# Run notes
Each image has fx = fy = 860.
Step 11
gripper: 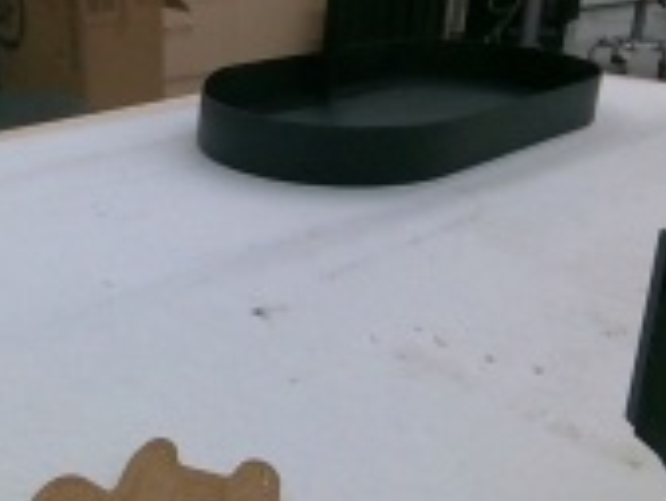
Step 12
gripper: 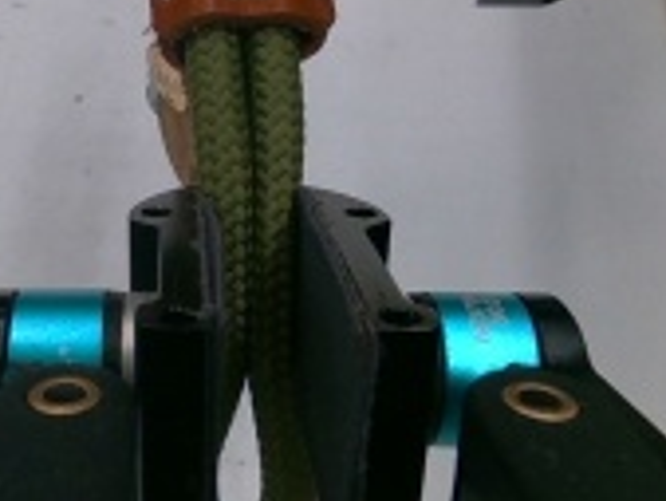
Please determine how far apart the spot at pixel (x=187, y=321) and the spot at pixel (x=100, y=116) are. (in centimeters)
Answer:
21.0 cm
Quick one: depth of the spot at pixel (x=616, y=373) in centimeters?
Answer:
26.2 cm
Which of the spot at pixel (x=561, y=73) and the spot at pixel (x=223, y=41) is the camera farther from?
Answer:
the spot at pixel (x=561, y=73)
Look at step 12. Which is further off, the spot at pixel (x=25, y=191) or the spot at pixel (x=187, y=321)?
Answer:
the spot at pixel (x=25, y=191)
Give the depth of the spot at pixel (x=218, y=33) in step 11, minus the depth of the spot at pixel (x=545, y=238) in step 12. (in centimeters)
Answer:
278.4 cm
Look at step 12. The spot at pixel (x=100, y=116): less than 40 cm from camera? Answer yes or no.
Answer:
yes
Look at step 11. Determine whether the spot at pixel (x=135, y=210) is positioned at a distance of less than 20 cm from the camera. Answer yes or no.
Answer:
no
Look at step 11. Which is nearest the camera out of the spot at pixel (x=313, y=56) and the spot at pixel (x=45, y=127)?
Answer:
the spot at pixel (x=45, y=127)
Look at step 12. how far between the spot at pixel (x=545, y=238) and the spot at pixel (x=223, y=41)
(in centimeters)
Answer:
20.0 cm
